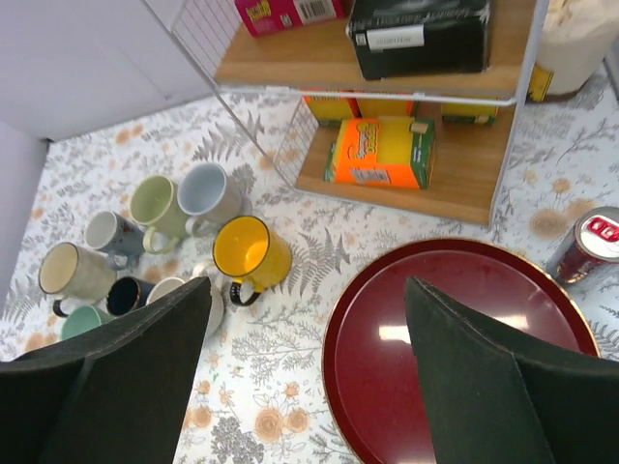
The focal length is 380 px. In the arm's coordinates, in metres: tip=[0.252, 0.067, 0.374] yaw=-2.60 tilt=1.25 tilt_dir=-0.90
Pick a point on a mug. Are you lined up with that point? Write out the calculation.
Mug: at (250, 253)
Going straight down, the gripper lands at: (413, 348)
Offset right in the picture ≈ -0.230 m
Offset up in the picture ≈ 0.144 m
Picture right, in the arm's axes = (cos(yaw), sin(yaw)) = (cos(-2.60), sin(-2.60)) = (-0.857, -0.516)
Picture up, in the arm's axes = (-sin(yaw), cos(yaw)) = (0.516, -0.857)
Move = offset right × picture right + offset up × picture up = -0.230 × (-0.857, -0.516) + 0.144 × (0.516, -0.857) = (0.271, -0.005) m
Target = tip + move = (0.252, 0.067) + (0.271, -0.005) = (0.523, 0.062) m
Length of the move = √(0.271² + (-0.005)²) = 0.271 m
Lined up (within 0.02 m)? 0.271 ≥ 0.02, so no
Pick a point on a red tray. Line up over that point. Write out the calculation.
Red tray: at (372, 391)
Going straight down, the gripper lands at: (413, 348)
Offset right in the picture ≈ -0.054 m
Offset up in the picture ≈ -0.049 m
Picture right, in the arm's axes = (cos(yaw), sin(yaw)) = (cos(-2.60), sin(-2.60)) = (-0.857, -0.516)
Picture up, in the arm's axes = (-sin(yaw), cos(yaw)) = (0.516, -0.857)
Move = offset right × picture right + offset up × picture up = -0.054 × (-0.857, -0.516) + (-0.049) × (0.516, -0.857) = (0.021, 0.070) m
Target = tip + move = (0.252, 0.067) + (0.021, 0.070) = (0.273, 0.137) m
Length of the move = √(0.021² + 0.070²) = 0.073 m
Already lined up (within 0.02 m)? 0.073 ≥ 0.02, so no
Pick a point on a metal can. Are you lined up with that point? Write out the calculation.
Metal can: at (587, 251)
Going straight down, the gripper lands at: (413, 348)
Offset right in the picture ≈ 0.169 m
Offset up in the picture ≈ 0.070 m
Picture right, in the arm's axes = (cos(yaw), sin(yaw)) = (cos(-2.60), sin(-2.60)) = (-0.857, -0.516)
Picture up, in the arm's axes = (-sin(yaw), cos(yaw)) = (0.516, -0.857)
Move = offset right × picture right + offset up × picture up = 0.169 × (-0.857, -0.516) + 0.070 × (0.516, -0.857) = (-0.109, -0.147) m
Target = tip + move = (0.252, 0.067) + (-0.109, -0.147) = (0.143, -0.080) m
Length of the move = √((-0.109)² + (-0.147)²) = 0.183 m
Lined up (within 0.02 m)? 0.183 ≥ 0.02, so no
